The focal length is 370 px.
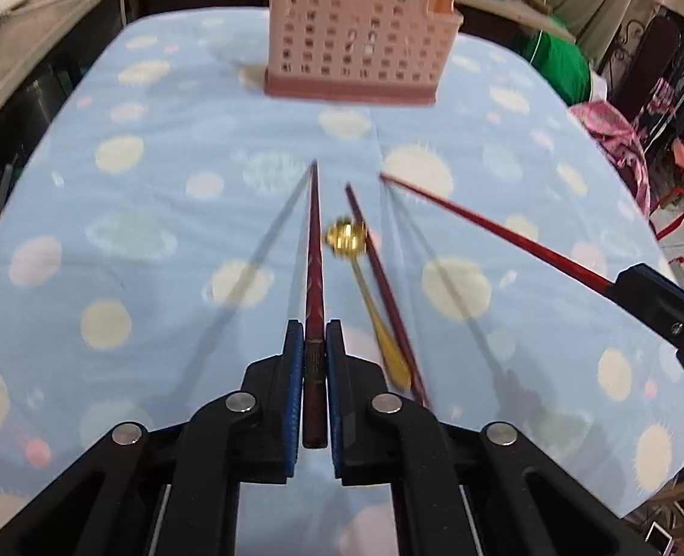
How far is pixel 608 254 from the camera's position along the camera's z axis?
303mm

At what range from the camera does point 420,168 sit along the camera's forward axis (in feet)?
1.01

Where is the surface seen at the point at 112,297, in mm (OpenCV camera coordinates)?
(-144, 16, 203)

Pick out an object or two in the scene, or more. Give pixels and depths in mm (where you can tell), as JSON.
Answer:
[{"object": "gold spoon", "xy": [362, 283], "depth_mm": 244}, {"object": "dark maroon chopstick", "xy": [313, 265]}, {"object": "table", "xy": [168, 277], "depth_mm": 219}]

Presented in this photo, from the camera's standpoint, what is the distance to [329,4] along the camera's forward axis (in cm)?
25.2

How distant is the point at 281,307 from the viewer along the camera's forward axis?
22.5cm

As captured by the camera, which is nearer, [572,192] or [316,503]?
[316,503]

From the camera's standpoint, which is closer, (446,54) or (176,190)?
(176,190)

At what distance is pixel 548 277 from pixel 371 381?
24.7 cm

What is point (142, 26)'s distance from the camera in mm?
389

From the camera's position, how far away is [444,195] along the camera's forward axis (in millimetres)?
296

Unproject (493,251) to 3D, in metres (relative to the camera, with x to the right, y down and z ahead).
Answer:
(0.120, -0.018, 0.277)

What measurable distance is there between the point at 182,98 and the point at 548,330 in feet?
1.26

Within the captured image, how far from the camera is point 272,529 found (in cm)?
16.0

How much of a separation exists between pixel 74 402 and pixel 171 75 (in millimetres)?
336

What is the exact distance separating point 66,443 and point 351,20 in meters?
0.38

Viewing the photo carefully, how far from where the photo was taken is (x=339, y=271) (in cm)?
24.5

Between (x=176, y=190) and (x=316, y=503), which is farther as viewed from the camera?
(x=176, y=190)
